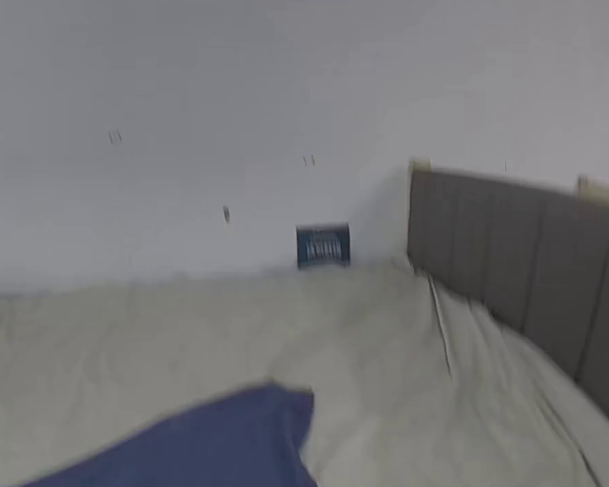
**Question:** Depth difference? point (449, 428) vs. point (508, 479). Tell me briefly.
**Answer:** Around 9.8 cm deeper.

**Question:** Roughly how far is point (508, 479) from point (22, 149) in the actual scene? Answer in a sentence.
**Answer:** My estimate is 151.8 cm.

**Question:** Tell me the distance from the viewpoint to point (3, 245). Answer in a sentence.
**Answer:** The camera is 111.6 cm from point (3, 245).

**Question:** What's the range from the camera to point (223, 101)? Tell me briefly.
**Answer:** 115.8 cm.

